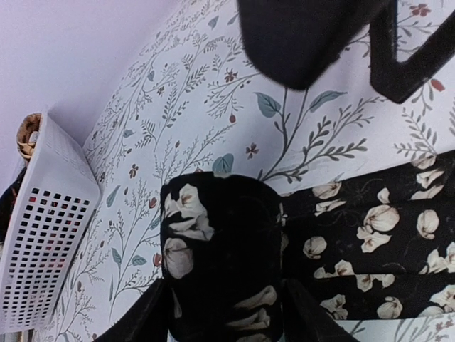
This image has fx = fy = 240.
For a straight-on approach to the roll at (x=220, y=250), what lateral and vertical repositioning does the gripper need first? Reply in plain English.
The planar move that aligns the end effector with the roll at (x=220, y=250) is 0.2cm to the left and 3.3cm up.

